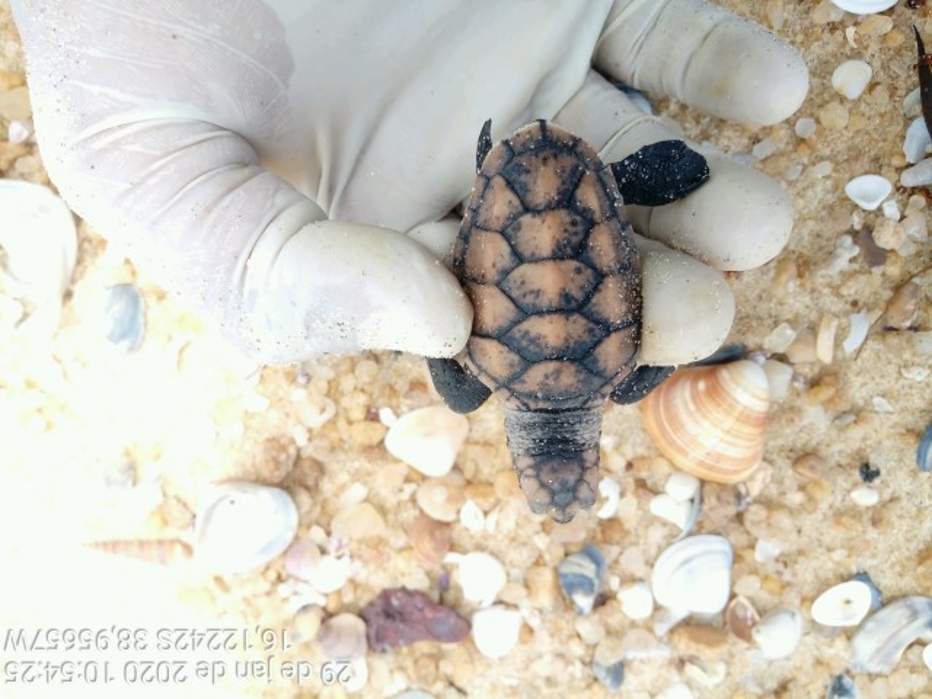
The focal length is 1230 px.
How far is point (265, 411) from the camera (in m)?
0.212
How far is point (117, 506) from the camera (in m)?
0.211
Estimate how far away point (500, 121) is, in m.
0.178
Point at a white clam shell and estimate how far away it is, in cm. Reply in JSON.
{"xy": [243, 526], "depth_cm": 20.5}
